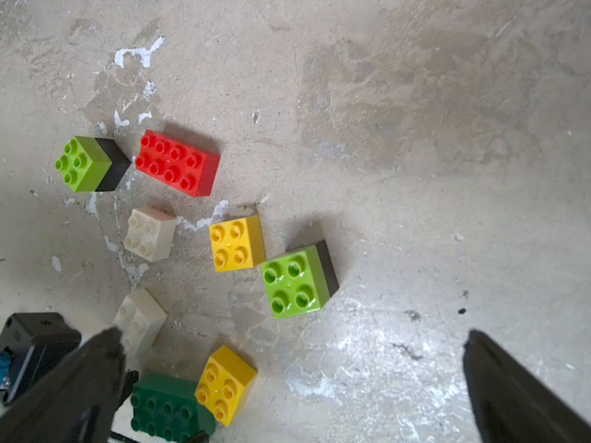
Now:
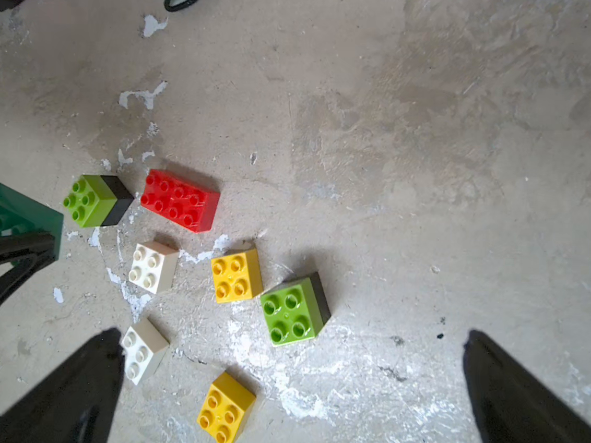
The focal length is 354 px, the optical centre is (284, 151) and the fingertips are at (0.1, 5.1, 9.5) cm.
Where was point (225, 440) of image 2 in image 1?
[224, 416]
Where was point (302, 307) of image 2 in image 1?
[307, 276]
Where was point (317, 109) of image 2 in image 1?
[326, 60]
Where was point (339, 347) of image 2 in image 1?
[348, 321]
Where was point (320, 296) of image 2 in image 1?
[327, 265]
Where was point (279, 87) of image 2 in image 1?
[284, 38]
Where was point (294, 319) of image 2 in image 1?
[297, 289]
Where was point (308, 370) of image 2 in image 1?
[314, 345]
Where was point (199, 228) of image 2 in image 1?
[198, 193]
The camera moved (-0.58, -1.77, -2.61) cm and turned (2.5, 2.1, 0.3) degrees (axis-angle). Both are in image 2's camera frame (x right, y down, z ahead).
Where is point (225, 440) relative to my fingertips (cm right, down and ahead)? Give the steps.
Match in image 1: (224, 416)
Lens distortion: small
Corrected for the turn = (224, 416) rotated by (-2.5, -2.1, -0.3) degrees = (210, 443)
Parallax in x = 210 − 225 = -15 px
Pixels from centre = 210 − 284 = -74 px
Depth = (focal length × move right − pixels from centre × move ahead) ÷ parallax = (354 × (-0.58) − (-74) × (-2.61)) ÷ (-15) = (-205.32 − 193.14) ÷ (-15) = -398.46 ÷ (-15) = 26.6 cm
Right of the camera ≈ -4.5 cm
Down from the camera ≈ 20.3 cm
Offset = (right, down, depth) − fingertips = (-4.5, 20.3, 26.6) − (0.1, 5.1, 9.5) = (-4.6, 15.2, 17.1) cm
If I closed now, would that point be between the fingertips? no
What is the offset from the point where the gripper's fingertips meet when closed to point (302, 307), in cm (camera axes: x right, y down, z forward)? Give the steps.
Match in image 1: (307, 276)
Lens distortion: small, but non-square pixels can throw off triangulation
Estimated depth ≈ 22.6 cm
Right of the camera ≈ 1.2 cm
Down from the camera ≈ 9.3 cm
Offset = (right, down, depth) − fingertips = (1.2, 9.3, 22.6) − (0.1, 5.1, 9.5) = (1.1, 4.2, 13.1) cm
If I closed now, would that point be between the fingertips? no
